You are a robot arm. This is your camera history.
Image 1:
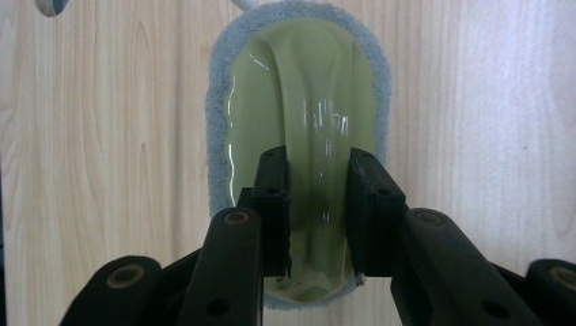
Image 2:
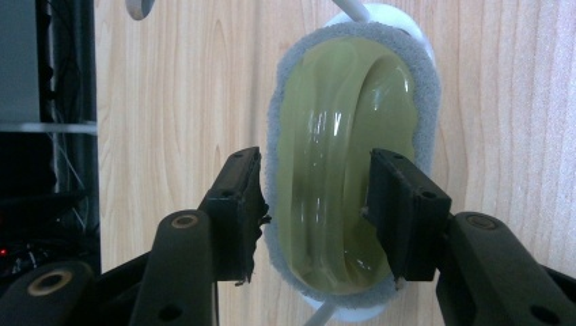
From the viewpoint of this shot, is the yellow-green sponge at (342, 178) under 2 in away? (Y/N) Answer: N
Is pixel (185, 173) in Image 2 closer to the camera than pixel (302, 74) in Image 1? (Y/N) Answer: N
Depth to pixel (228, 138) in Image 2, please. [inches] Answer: 9.2 in
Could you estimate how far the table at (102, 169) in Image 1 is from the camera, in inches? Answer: 10.3 in
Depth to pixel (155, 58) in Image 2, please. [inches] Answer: 10.7 in
